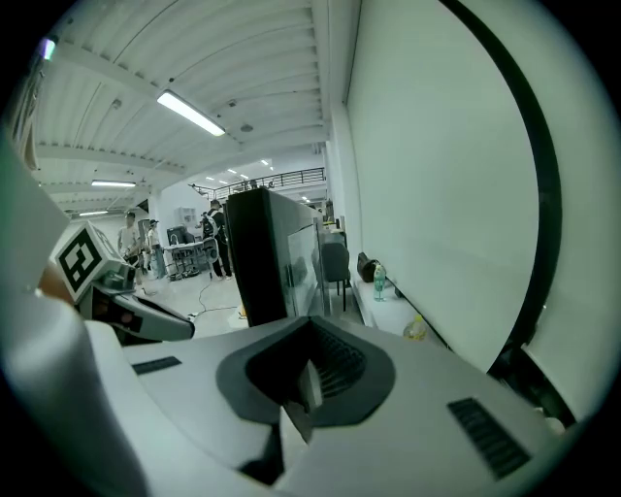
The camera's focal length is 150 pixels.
From the surface at (370, 205) to the surface at (364, 139) it is 2 ft.
From the surface at (354, 224) to the surface at (373, 188) it is 2 ft.
From the surface at (237, 297) to the surface at (196, 272) it is 7 ft.
Weighing the surface at (370, 205) against the surface at (237, 297) for camera distance, the nearer is the surface at (370, 205).
In this image, the depth of the surface at (364, 139) is roughly 4 ft.
The camera is separated from the surface at (354, 224) by 6 ft.
The depth of the surface at (373, 188) is 4 ft.
By my estimate, the surface at (400, 302) is 3 ft from the camera.
